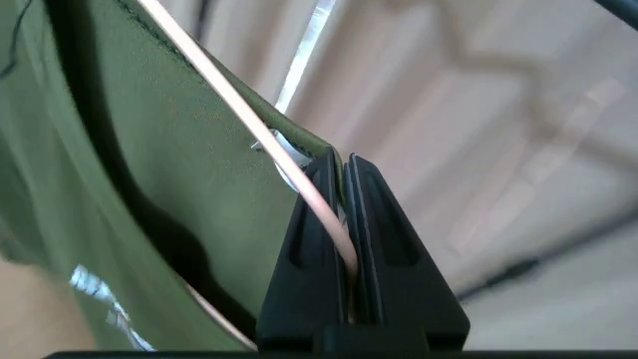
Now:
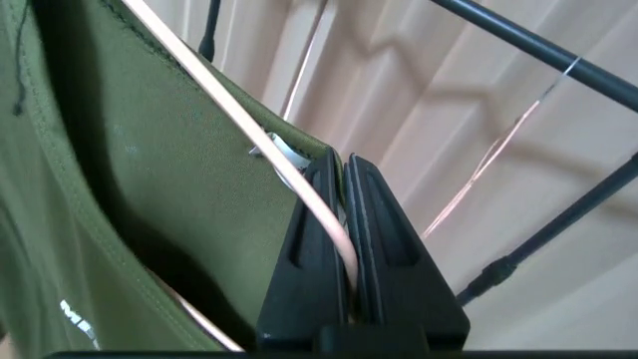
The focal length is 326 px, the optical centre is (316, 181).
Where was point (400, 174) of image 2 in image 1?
[419, 150]
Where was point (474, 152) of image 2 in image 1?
[508, 132]
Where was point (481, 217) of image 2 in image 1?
[505, 204]
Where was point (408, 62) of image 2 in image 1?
[445, 21]
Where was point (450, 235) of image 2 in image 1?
[467, 220]
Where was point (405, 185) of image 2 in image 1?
[423, 163]
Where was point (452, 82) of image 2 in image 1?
[495, 48]
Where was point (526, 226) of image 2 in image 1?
[554, 217]
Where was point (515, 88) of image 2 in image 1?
[572, 60]
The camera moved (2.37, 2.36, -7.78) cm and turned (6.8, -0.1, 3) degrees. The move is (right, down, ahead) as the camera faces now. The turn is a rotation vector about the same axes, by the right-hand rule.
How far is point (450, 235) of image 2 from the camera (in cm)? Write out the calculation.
Same point in image 1: (467, 220)
Lens distortion: small
With the camera's turn undone = (467, 220) rotated by (-6.8, 0.1, -3) degrees = (474, 252)
Shift in x = 474 - 450 = 24 px
Pixels from centre = 474 - 316 = 158 px
Depth = (focal length × move right - pixels from centre × move ahead) / shift = (326 × 2.37 - 158 × (-7.78)) / 24 = (772.62 - (-1229.24)) / 24 = 2001.86 / 24 = 83.4 cm
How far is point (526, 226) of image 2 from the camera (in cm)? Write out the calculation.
Same point in image 1: (554, 217)
Lens distortion: small
With the camera's turn undone = (554, 217) rotated by (-6.8, 0.1, -3) degrees = (562, 244)
Shift in x = 562 - 526 = 36 px
Pixels from centre = 562 - 316 = 246 px
Depth = (focal length × move right - pixels from centre × move ahead) / shift = (326 × 2.37 - 246 × (-7.78)) / 36 = (772.62 - (-1913.88)) / 36 = 2686.5 / 36 = 74.6 cm
